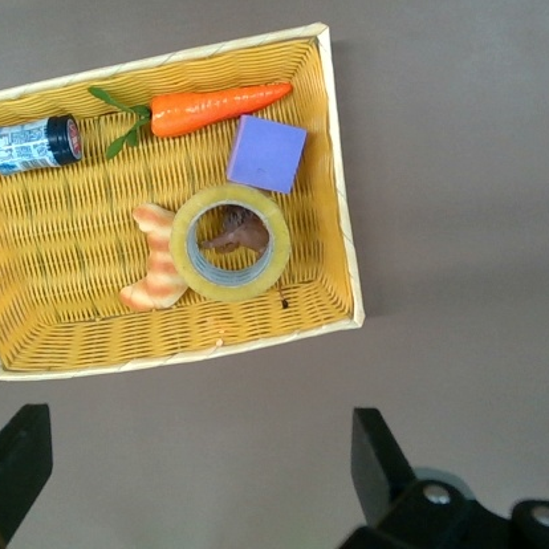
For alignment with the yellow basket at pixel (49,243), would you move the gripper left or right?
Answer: Should be left.
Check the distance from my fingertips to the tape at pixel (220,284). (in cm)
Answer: The gap is 32.5 centimetres.
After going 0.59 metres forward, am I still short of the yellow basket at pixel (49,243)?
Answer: no
